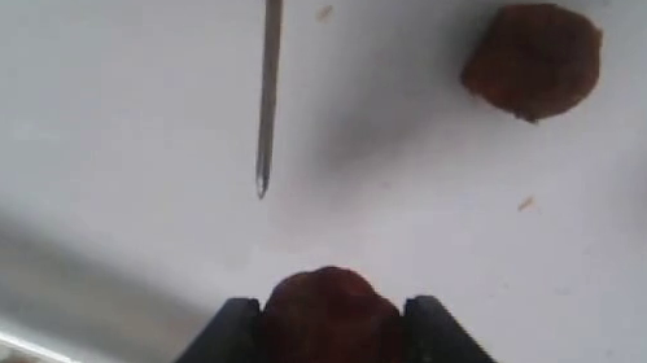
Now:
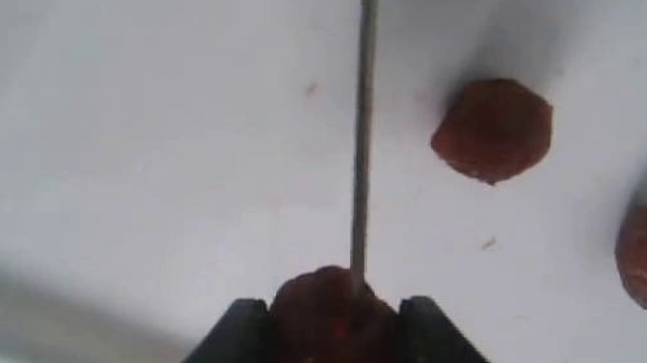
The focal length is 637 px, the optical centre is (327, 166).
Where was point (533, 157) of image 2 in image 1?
[580, 90]
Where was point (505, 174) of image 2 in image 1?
[547, 110]
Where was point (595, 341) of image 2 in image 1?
[644, 322]
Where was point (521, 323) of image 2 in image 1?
[560, 298]
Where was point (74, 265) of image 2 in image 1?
[59, 209]
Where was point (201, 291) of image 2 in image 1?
[201, 245]
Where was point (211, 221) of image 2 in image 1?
[213, 164]
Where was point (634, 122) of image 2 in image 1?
out of view
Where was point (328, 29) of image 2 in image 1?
out of view
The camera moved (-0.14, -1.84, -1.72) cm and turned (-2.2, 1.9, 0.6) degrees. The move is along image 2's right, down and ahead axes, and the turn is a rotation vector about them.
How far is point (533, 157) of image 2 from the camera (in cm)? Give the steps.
Match in image 1: (580, 90)
Lens distortion: small
Corrected for the turn = (580, 90) rotated by (2.2, -1.9, -0.6) degrees = (556, 64)
Disparity in y = 64 - 157 = -93 px
Pixels from centre = 64 - 166 = -102 px
Depth = (focal length * move down - pixels from centre * move ahead) / disparity = (637 * (-1.84) - (-102) * (-1.72)) / (-93) = (-1172.08 - 175.44) / (-93) = -1347.52 / (-93) = 14.5 cm
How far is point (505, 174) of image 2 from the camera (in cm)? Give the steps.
Match in image 1: (547, 110)
Lens distortion: small
Corrected for the turn = (547, 110) rotated by (2.2, -1.9, -0.6) degrees = (524, 84)
Disparity in y = 84 - 174 = -90 px
Pixels from centre = 84 - 166 = -82 px
Depth = (focal length * move down - pixels from centre * move ahead) / disparity = (637 * (-1.84) - (-82) * (-1.72)) / (-90) = (-1172.08 - 141.04) / (-90) = -1313.12 / (-90) = 14.6 cm
